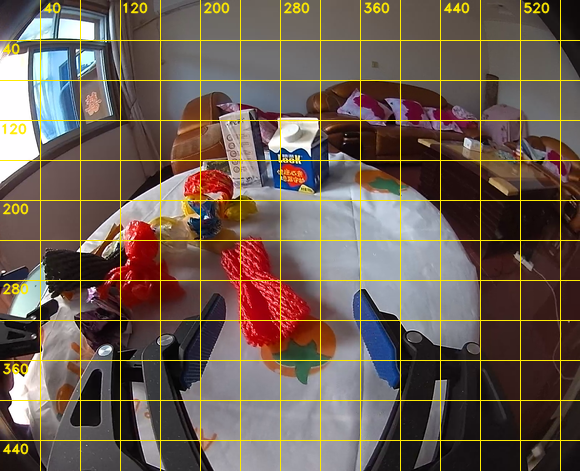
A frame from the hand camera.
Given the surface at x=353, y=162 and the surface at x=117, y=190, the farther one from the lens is the surface at x=117, y=190.
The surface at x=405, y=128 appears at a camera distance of 6 ft.
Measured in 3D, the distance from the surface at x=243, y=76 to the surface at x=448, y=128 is 8 ft.
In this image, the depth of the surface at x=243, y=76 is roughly 7 ft.
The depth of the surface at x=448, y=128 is 6 ft.
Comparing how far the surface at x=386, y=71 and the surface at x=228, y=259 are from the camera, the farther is the surface at x=386, y=71.
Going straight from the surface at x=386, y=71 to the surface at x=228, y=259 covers 11 ft.
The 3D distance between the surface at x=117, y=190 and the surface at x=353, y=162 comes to 7 ft.
